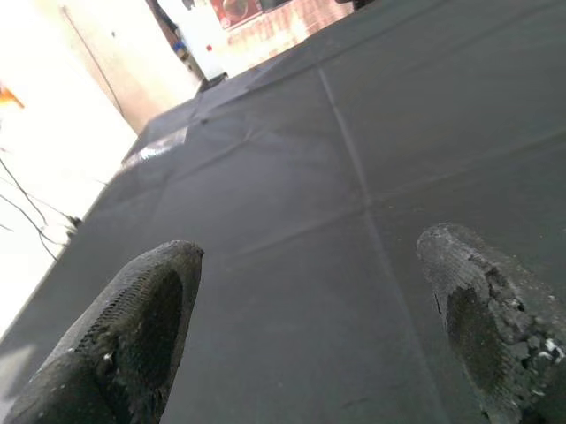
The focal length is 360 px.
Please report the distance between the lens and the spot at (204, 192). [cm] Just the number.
38.7
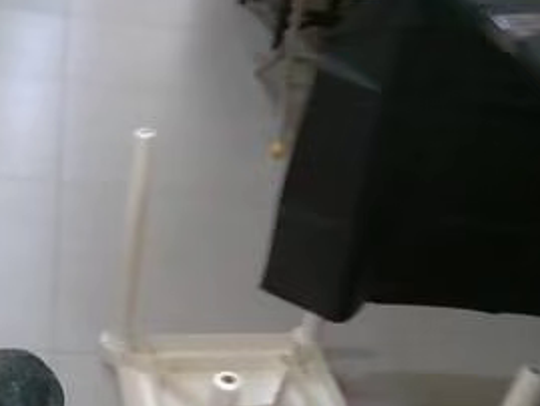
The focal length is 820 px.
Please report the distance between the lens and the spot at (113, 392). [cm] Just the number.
125.4
